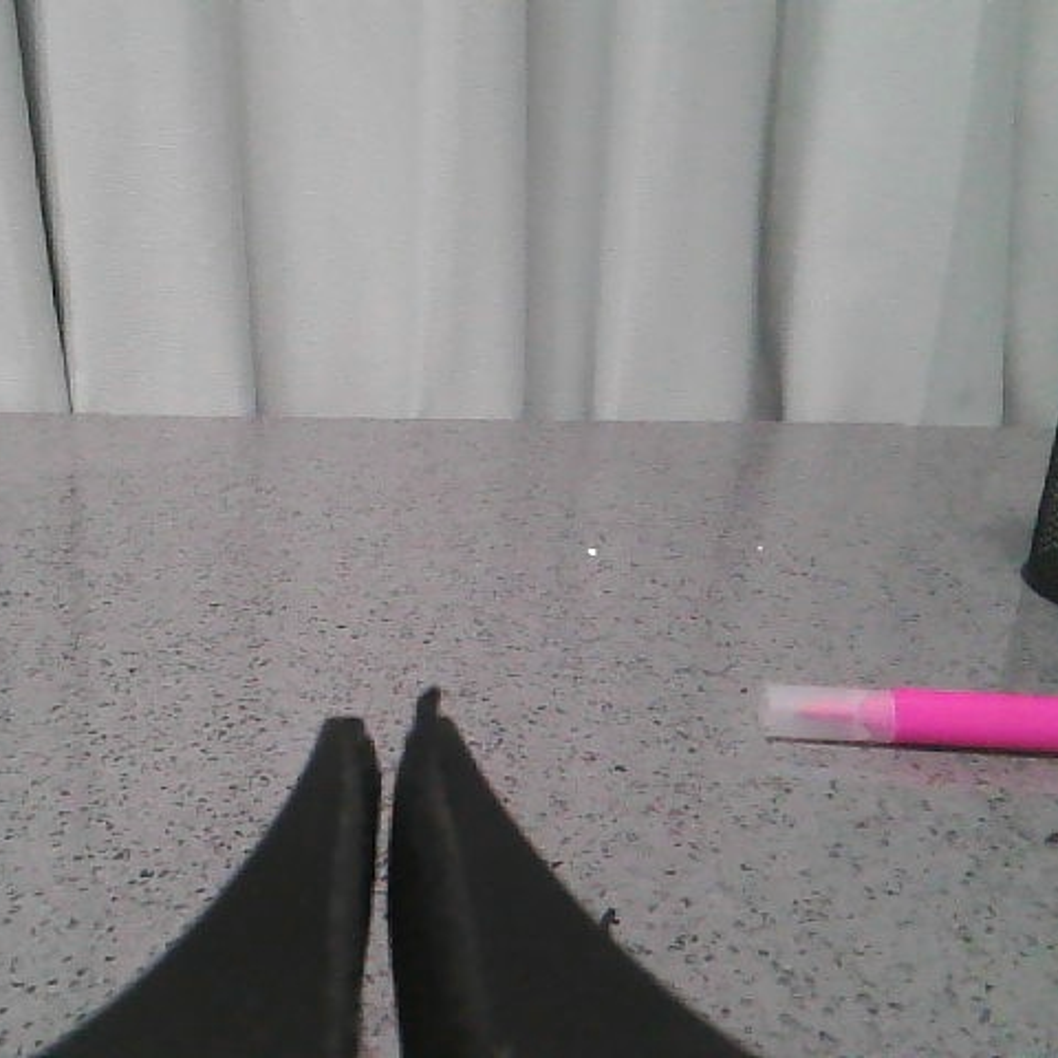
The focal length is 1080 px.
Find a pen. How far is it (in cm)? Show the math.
Pixel: (926, 719)
Endpoints: (925, 746), (928, 689)
Size in the image = √((928 − 925)² + (746 − 689)²) = 57 px
True size ≈ 1.6 cm
Depth = focal length × true size / size in the image = 1080 × 1.6 / 57 = 30.3 cm
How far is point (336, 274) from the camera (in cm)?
63.1
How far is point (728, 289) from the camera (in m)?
0.63
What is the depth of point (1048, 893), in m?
0.26
